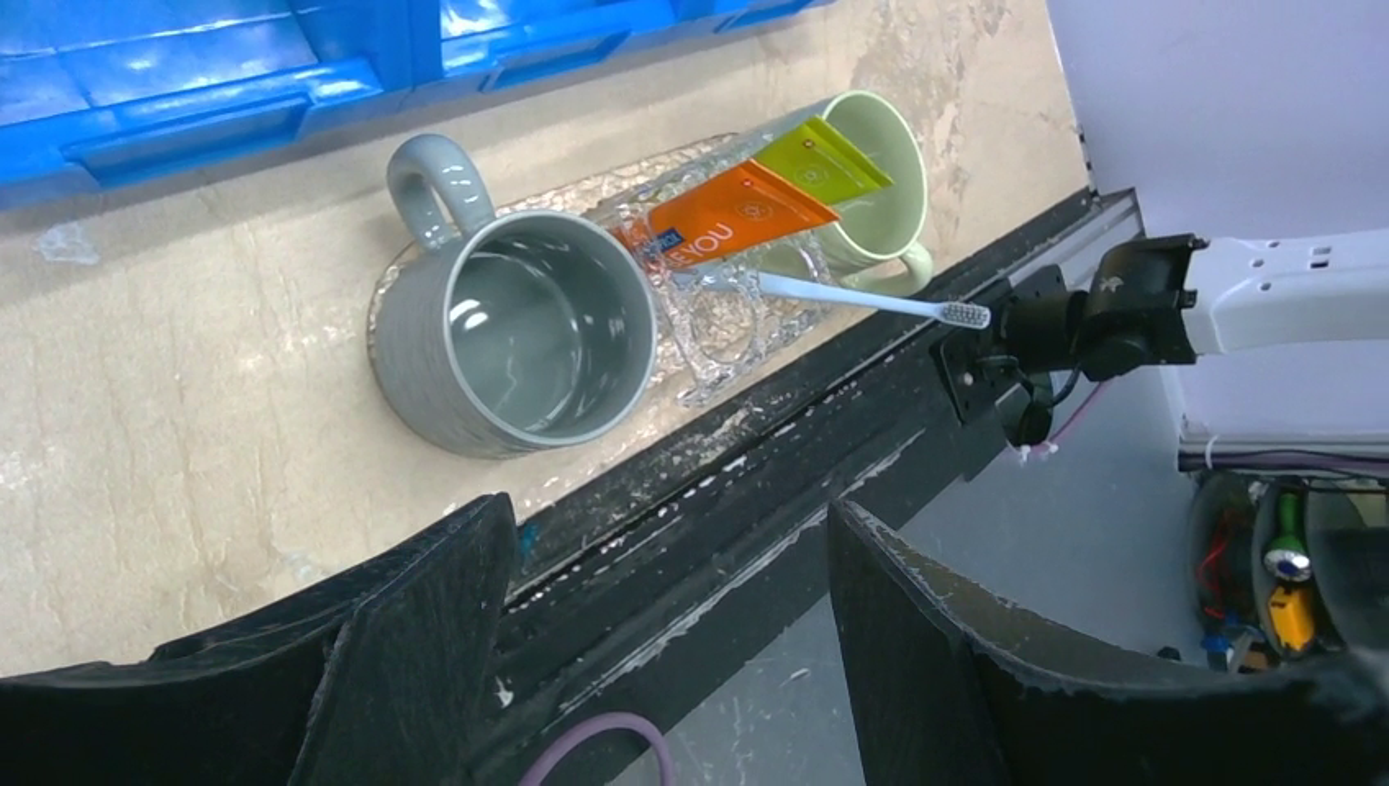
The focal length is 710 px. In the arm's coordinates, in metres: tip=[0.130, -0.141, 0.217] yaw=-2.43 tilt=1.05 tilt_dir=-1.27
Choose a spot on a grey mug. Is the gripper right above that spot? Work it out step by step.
Grey mug: at (513, 339)
Spot straight below the gripper: (417, 478)
Gap right in the picture: about 0.038 m
Gap up in the picture: about 0.066 m
Picture right, in the arm's axes = (cos(yaw), sin(yaw)) = (cos(-2.43), sin(-2.43)) = (-0.757, -0.653)
Picture up, in the arm's axes = (-sin(yaw), cos(yaw)) = (0.653, -0.757)
Move = gap right * picture right + gap up * picture up = 0.038 * (-0.757, -0.653) + 0.066 * (0.653, -0.757) = (0.014, -0.075) m
Target = tip + move = (0.130, -0.141) + (0.014, -0.075) = (0.144, -0.216) m
Length of the move = sqrt(0.014^2 + (-0.075)^2) = 0.076 m
Lined up (within 0.02 m)? 0.076 >= 0.02, so no
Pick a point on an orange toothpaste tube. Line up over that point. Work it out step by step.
Orange toothpaste tube: at (744, 208)
Spot straight below the gripper: (417, 478)
Gap right in the picture: about 0.084 m
Gap up in the picture: about 0.106 m
Picture right, in the arm's axes = (cos(yaw), sin(yaw)) = (cos(-2.43), sin(-2.43)) = (-0.757, -0.653)
Picture up, in the arm's axes = (-sin(yaw), cos(yaw)) = (0.653, -0.757)
Move = gap right * picture right + gap up * picture up = 0.084 * (-0.757, -0.653) + 0.106 * (0.653, -0.757) = (0.006, -0.135) m
Target = tip + move = (0.130, -0.141) + (0.006, -0.135) = (0.136, -0.276) m
Length of the move = sqrt(0.006^2 + (-0.135)^2) = 0.135 m
Lined up before the move (within 0.02 m)? 0.135 >= 0.02, so no
